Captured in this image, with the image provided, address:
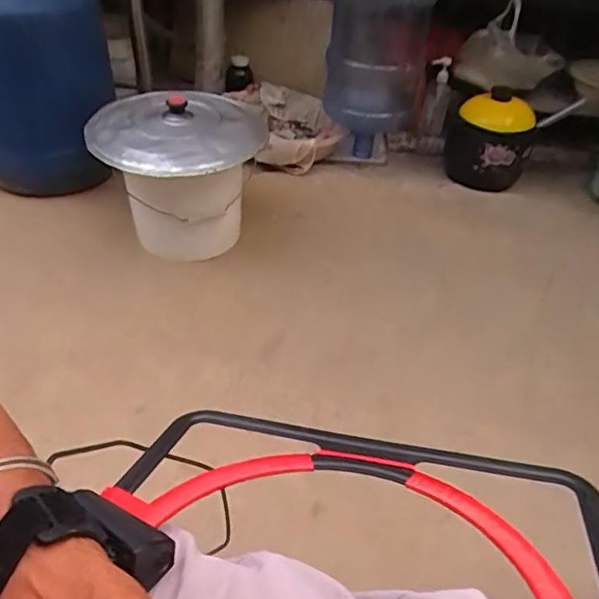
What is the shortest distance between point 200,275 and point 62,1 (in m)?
0.64

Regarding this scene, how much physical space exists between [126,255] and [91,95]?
1.283 feet

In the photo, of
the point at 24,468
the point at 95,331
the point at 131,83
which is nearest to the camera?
the point at 24,468

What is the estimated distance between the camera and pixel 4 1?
1.11 metres

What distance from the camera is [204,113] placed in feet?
3.82

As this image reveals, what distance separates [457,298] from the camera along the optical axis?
1.30 meters

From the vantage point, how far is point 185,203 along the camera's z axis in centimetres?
113.1

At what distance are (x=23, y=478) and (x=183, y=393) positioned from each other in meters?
0.65

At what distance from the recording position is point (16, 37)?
1.16m

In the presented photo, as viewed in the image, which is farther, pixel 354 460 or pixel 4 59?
pixel 4 59

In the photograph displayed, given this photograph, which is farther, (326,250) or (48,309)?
(326,250)

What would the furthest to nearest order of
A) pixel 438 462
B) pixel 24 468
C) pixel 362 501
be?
pixel 362 501, pixel 438 462, pixel 24 468

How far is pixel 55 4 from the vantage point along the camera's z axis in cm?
114.8

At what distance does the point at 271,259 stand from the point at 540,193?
0.78 metres

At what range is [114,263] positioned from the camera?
4.208 feet

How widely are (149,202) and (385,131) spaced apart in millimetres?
861

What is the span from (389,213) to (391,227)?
53 mm

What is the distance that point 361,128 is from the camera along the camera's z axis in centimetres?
151.9

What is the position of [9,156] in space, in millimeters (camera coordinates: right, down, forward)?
(-680, -334, 1297)

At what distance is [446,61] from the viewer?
1.83m

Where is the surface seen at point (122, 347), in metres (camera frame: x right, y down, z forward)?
(-0.335, 0.090, 1.045)

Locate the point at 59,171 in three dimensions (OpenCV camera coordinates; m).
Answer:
(-0.591, -0.314, 1.362)

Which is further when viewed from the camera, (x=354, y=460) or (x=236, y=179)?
(x=236, y=179)
